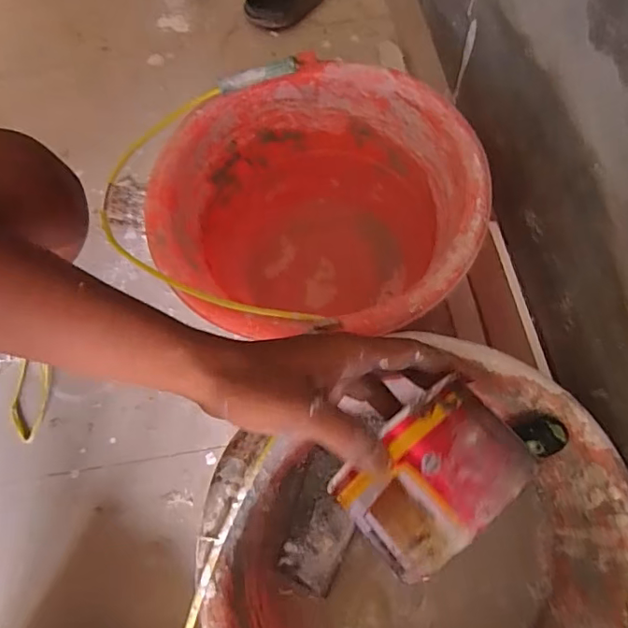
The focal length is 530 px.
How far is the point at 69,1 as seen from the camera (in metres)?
0.903

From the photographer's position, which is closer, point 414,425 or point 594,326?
point 414,425

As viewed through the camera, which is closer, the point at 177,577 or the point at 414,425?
the point at 414,425

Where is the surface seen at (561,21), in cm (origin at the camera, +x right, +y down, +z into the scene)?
(17.1, -20.3, 36.7)

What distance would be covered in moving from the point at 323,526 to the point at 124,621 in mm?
244

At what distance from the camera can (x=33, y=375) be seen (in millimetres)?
605

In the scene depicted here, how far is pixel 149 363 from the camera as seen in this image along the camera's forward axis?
299 millimetres

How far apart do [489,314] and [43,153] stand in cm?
44.9

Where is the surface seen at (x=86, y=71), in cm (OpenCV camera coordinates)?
(-35.6, -37.9, 82.9)

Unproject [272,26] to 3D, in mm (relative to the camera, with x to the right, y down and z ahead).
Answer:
(-63, -436, 806)

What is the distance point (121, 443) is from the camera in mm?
571

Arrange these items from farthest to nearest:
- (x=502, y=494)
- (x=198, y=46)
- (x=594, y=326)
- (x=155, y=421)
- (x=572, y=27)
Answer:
(x=198, y=46), (x=155, y=421), (x=594, y=326), (x=572, y=27), (x=502, y=494)

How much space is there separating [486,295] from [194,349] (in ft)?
1.219

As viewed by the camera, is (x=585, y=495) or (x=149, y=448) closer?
(x=585, y=495)

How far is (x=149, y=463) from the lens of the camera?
56.2cm

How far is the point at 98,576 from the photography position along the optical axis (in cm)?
52.8

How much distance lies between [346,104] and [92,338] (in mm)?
358

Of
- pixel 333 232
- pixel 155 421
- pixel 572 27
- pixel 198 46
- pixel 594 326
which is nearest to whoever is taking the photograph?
pixel 572 27

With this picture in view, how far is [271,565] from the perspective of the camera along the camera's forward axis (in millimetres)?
426

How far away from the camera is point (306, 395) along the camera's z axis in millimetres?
274

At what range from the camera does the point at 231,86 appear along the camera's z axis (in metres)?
0.492

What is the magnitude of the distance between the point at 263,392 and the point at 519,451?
5.48 inches

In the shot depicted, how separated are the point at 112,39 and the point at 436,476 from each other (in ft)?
2.804
